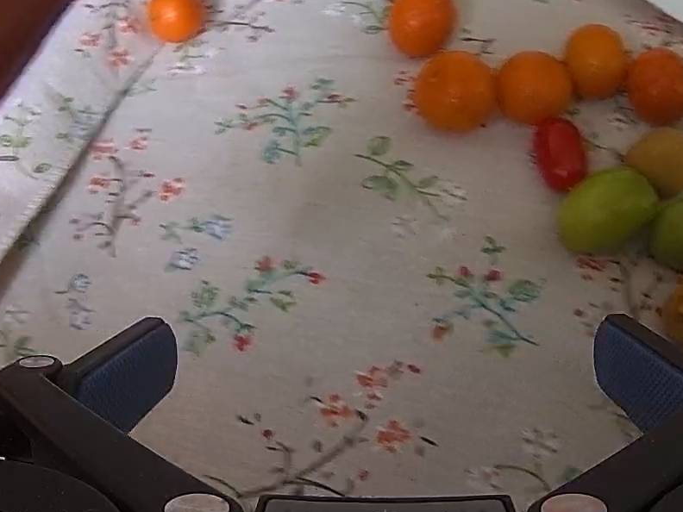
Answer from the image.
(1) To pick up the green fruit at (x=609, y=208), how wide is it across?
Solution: 36 mm
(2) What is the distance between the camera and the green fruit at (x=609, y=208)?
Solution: The camera is 212 mm from the green fruit at (x=609, y=208).
